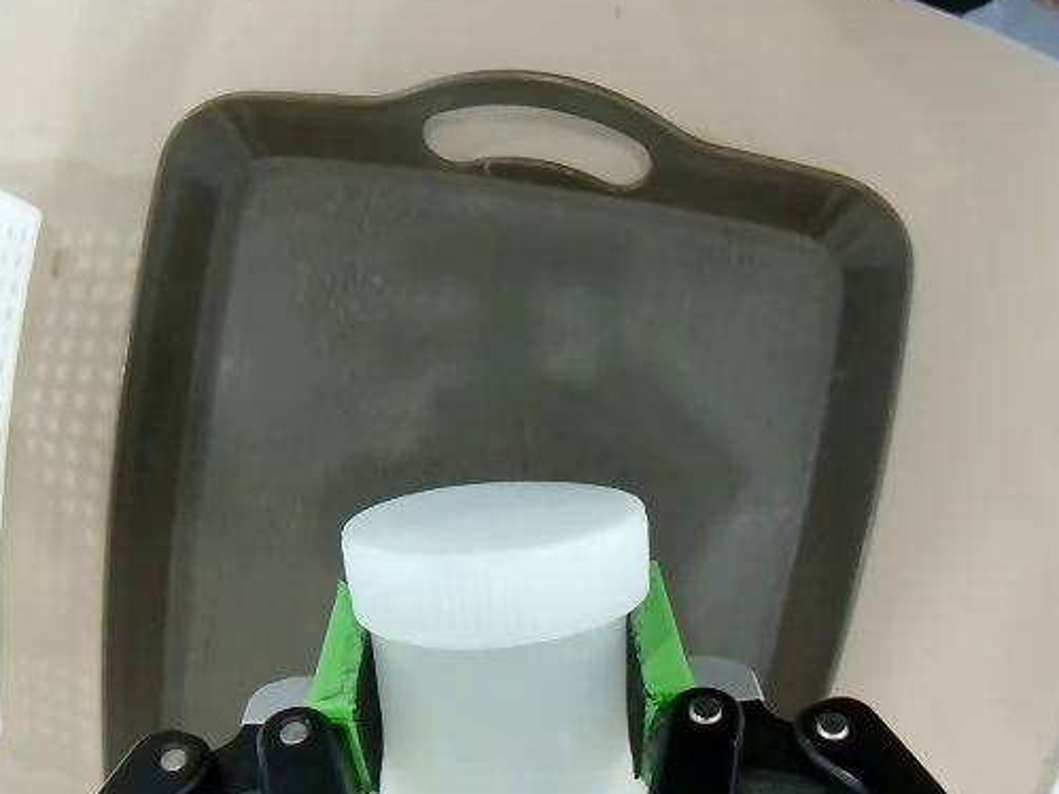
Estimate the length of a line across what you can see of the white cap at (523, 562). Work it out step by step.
Physical size ~ 5.2 cm
Endpoints: (349, 577), (647, 552)
Apparent size = sqrt((647 - 349)**2 + (577 - 552)**2) = 299 px
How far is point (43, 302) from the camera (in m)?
0.309
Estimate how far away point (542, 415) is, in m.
0.288
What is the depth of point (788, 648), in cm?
28.1
